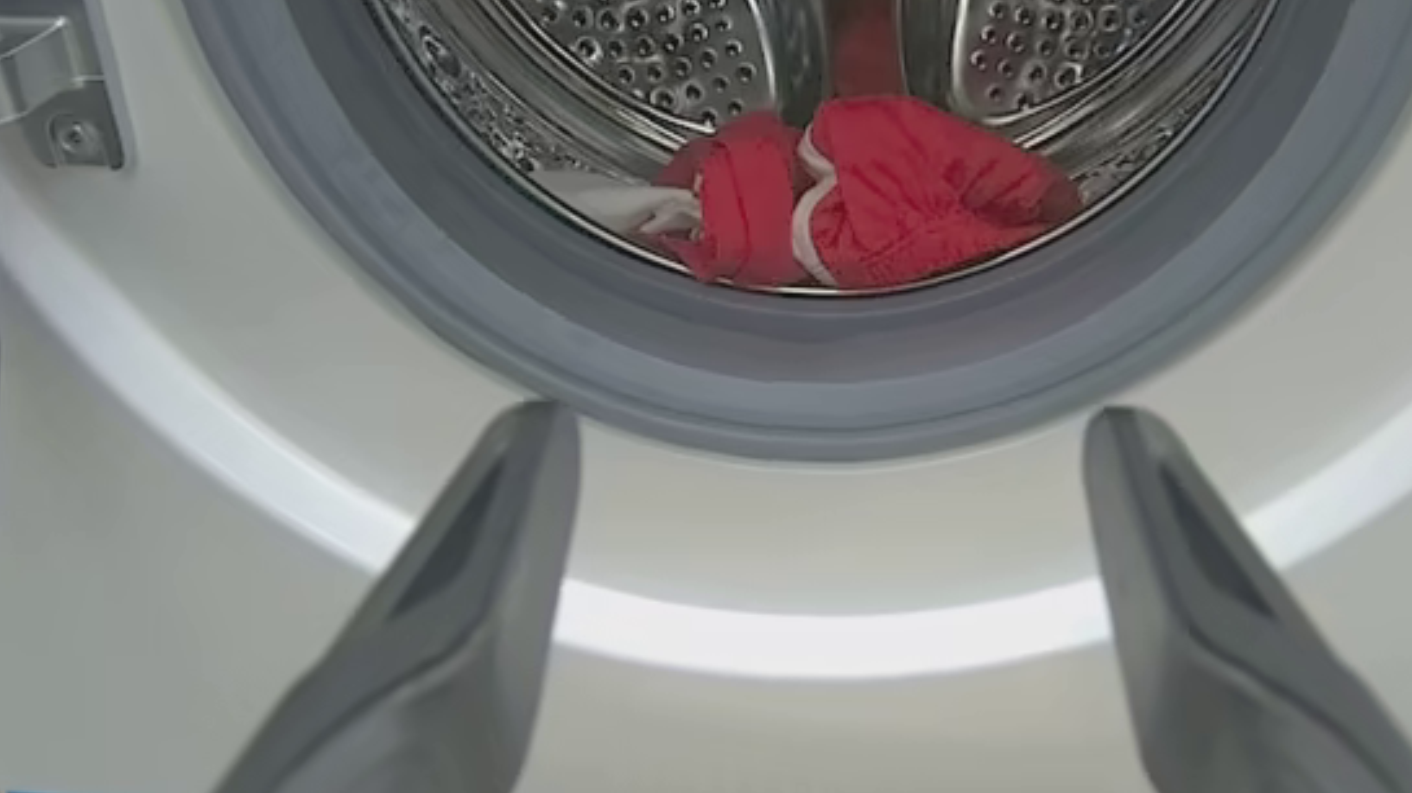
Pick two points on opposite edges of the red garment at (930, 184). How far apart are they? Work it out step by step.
Actual size: about 12.0 cm
Edges: (702, 212), (1054, 170)
Size in the image = sqrt((1054 - 702)^2 + (212 - 170)^2) = 354 px
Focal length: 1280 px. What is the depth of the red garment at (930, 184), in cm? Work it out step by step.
Distance from the camera = focal length * actual size / size in the image = 1280 * 12.0 / 354 = 43.4 cm
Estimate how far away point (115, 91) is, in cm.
33.1
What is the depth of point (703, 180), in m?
0.417
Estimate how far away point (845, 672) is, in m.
0.403
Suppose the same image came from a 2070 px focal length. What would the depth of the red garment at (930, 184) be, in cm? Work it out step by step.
Distance from the camera = focal length * actual size / size in the image = 2070 * 12.0 / 354 = 70.2 cm
